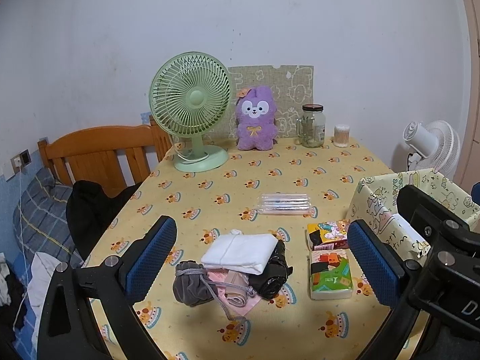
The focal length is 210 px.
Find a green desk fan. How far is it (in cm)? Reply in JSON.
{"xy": [190, 90], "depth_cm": 44.8}
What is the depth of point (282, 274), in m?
0.217
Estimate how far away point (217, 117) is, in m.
0.544
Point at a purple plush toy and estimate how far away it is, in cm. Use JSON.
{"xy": [255, 109], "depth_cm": 67.8}
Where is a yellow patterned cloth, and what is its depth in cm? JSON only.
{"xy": [211, 203], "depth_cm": 43.2}
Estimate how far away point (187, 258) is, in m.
0.289
